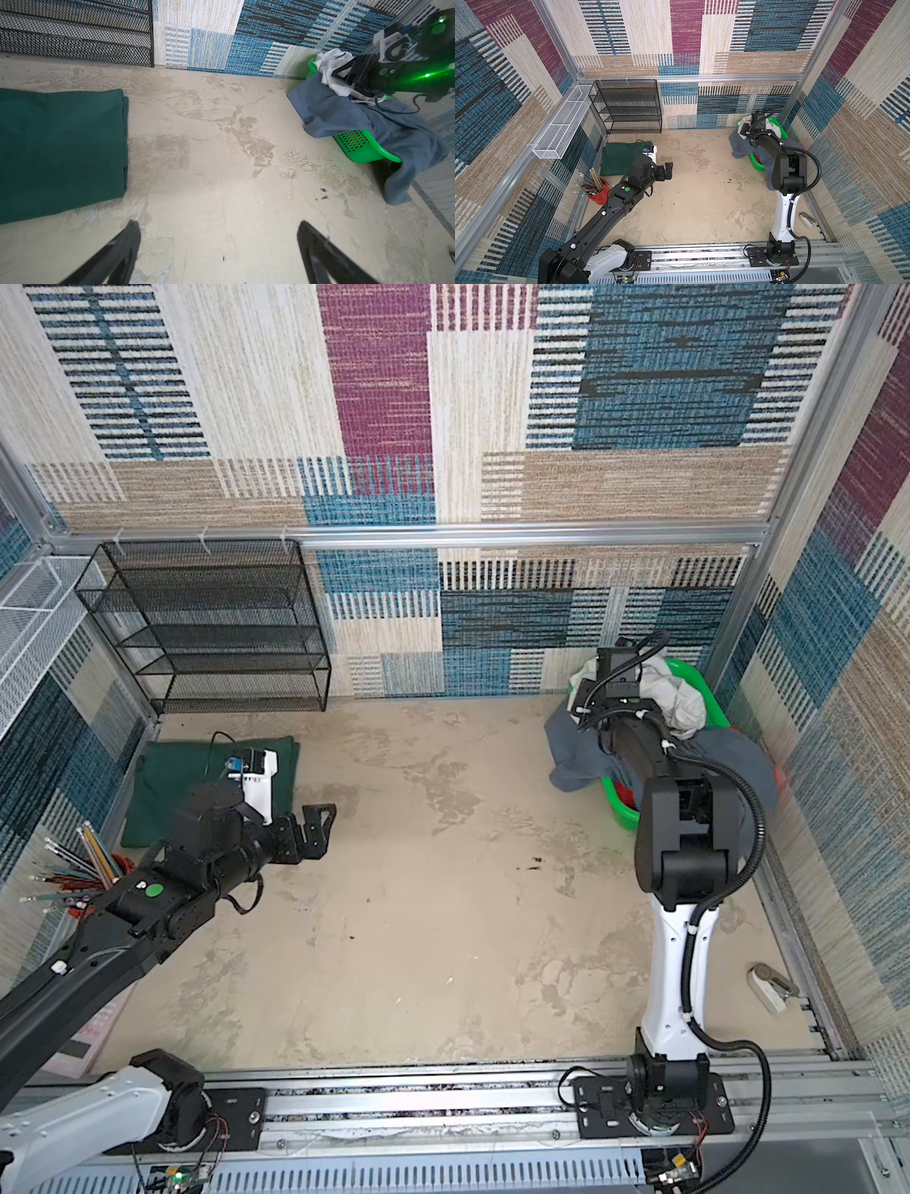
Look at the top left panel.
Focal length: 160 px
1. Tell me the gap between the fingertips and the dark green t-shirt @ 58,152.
12.8 inches
